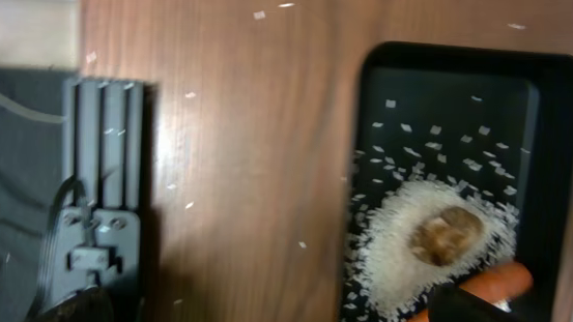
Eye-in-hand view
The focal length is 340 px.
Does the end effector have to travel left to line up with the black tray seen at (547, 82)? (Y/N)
N
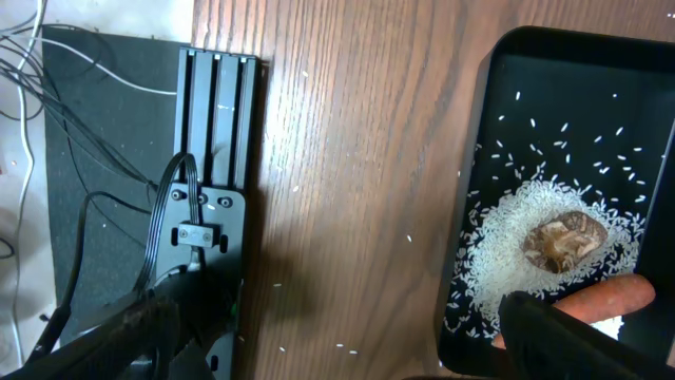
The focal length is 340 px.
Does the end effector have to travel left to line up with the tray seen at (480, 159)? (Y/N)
N
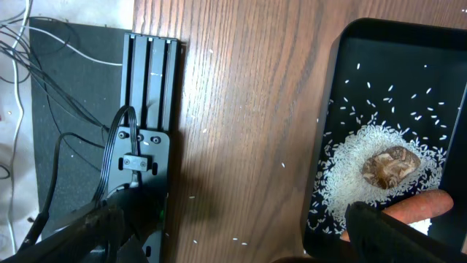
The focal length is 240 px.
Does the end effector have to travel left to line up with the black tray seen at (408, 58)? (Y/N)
N
